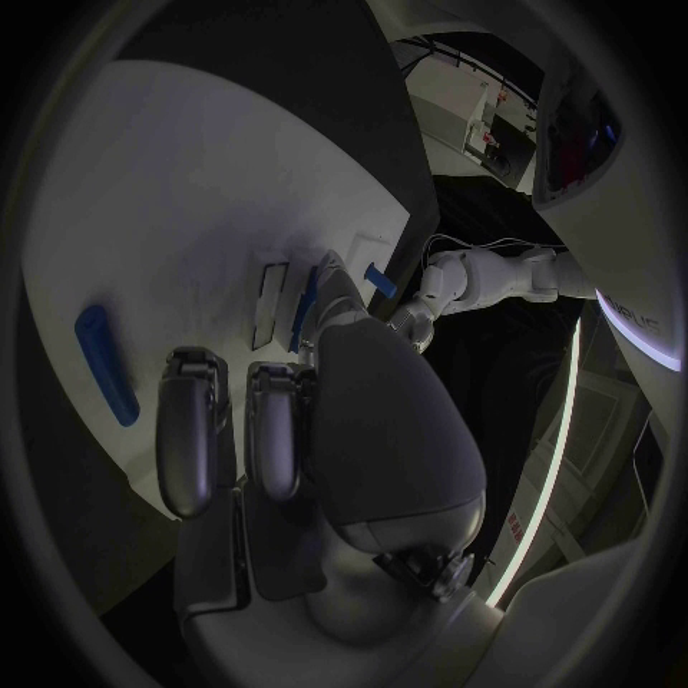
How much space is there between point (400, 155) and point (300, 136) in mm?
140

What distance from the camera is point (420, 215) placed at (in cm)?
33.7

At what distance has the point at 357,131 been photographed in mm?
106

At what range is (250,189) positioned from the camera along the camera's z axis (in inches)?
3.04

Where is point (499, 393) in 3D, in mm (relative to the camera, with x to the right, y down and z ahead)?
(814, 203, 774)

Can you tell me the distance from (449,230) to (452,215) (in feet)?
0.256

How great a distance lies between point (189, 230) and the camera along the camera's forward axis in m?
0.063

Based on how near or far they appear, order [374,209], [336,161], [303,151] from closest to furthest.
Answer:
[303,151], [336,161], [374,209]

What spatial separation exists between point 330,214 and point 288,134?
0.065 meters

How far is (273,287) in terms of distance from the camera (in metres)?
0.114

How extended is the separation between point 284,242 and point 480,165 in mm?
1474

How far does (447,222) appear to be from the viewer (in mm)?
937

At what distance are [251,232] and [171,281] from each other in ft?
0.152

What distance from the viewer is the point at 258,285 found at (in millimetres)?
105

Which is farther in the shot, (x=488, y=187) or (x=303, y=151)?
(x=488, y=187)

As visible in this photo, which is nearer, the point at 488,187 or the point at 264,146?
the point at 264,146

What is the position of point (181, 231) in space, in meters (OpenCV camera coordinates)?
(-0.067, -0.038, 0.060)

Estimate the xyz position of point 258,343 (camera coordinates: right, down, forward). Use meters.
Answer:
(-0.057, 0.000, 0.131)

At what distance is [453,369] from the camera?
0.829m

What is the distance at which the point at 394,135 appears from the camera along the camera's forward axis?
0.138 metres

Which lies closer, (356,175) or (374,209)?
(356,175)

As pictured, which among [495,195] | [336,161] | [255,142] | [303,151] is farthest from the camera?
[495,195]

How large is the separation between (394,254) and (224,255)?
30.5 cm
